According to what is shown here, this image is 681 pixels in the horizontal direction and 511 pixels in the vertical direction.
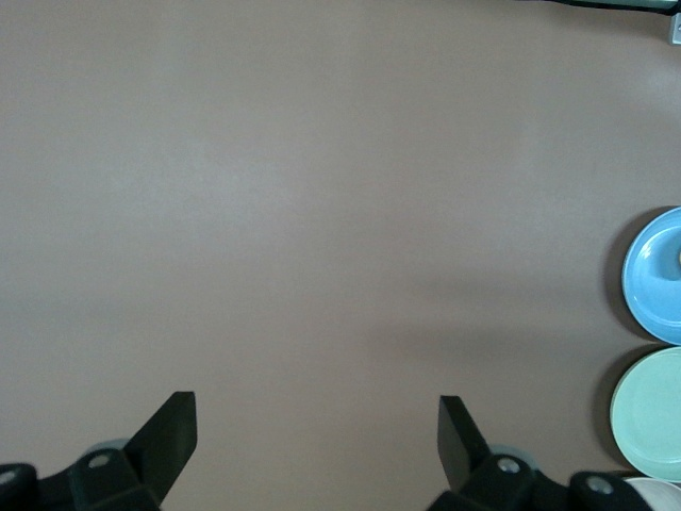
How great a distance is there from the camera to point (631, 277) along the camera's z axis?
0.573 m

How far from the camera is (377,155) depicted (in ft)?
1.891

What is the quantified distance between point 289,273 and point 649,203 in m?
0.522

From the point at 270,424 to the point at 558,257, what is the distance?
47.9 centimetres

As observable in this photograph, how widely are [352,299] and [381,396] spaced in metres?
0.148

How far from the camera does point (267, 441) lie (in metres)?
0.600

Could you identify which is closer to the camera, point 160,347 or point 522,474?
point 522,474

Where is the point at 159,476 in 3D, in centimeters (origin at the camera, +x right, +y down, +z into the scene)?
(-5.6, 6.5, 12.3)

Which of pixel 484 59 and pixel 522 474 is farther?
pixel 484 59

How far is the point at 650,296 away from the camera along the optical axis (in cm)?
57.8

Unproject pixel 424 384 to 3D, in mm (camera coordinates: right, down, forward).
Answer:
(116, 181, 597)

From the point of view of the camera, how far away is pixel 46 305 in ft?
1.923

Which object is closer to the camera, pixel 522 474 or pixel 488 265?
pixel 522 474

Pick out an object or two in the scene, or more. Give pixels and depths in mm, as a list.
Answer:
- blue plate (651, 279): 578 mm

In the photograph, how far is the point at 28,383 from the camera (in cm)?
59.3

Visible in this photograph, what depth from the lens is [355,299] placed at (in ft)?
1.930

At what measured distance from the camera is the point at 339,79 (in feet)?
1.869
